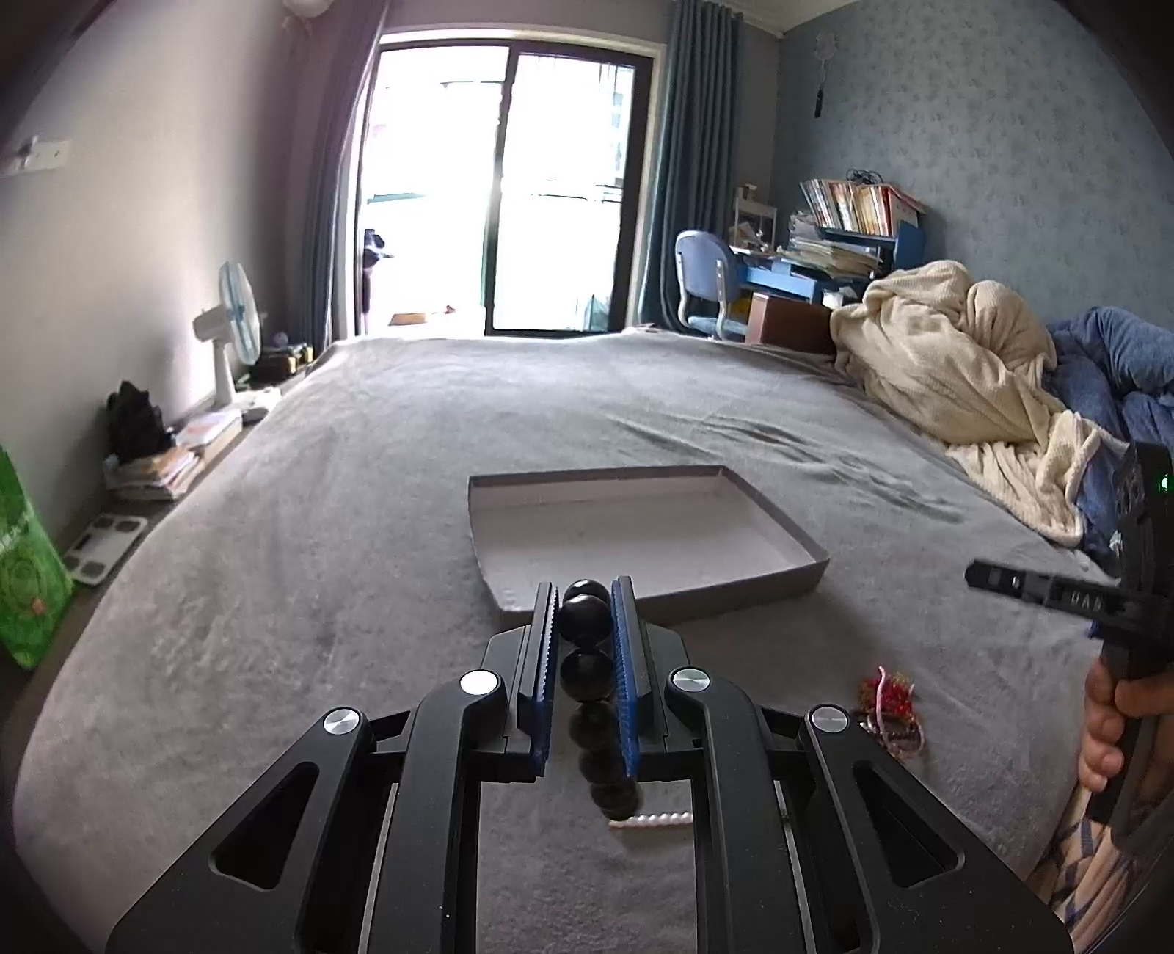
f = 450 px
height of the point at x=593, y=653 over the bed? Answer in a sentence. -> Measured up from the bed, the point at x=593, y=653 is at 14.9 cm.
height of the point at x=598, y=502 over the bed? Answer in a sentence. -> The point at x=598, y=502 is 0.0 cm above the bed.
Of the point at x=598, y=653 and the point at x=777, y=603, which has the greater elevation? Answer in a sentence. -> Of the point at x=598, y=653 and the point at x=777, y=603, the point at x=598, y=653 is higher.
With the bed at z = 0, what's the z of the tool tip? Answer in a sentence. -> The tool tip's height over the bed is 14.7 cm.
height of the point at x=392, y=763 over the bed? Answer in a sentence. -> Measured up from the bed, the point at x=392, y=763 is at 16.4 cm.
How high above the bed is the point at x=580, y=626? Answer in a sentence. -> Relative to the bed, the height of the point at x=580, y=626 is 15.6 cm.
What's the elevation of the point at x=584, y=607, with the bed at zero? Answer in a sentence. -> Measured up from the bed, the point at x=584, y=607 is at 15.9 cm.
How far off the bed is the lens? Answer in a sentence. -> The camera is 24.0 cm above the bed.
